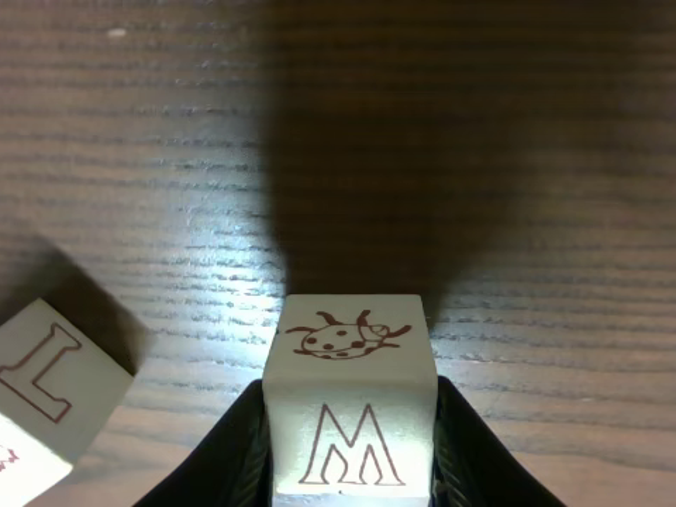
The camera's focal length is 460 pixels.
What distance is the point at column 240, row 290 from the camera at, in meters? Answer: Roughly 0.11 meters from the viewpoint.
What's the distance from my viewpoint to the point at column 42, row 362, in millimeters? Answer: Close to 100 millimeters.
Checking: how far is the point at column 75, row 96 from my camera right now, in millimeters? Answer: Looks like 90 millimeters.
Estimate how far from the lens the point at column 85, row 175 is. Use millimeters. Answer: 97 millimeters, roughly.
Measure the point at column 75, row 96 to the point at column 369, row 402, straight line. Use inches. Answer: Close to 3 inches.
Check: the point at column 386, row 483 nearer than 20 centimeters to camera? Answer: Yes.
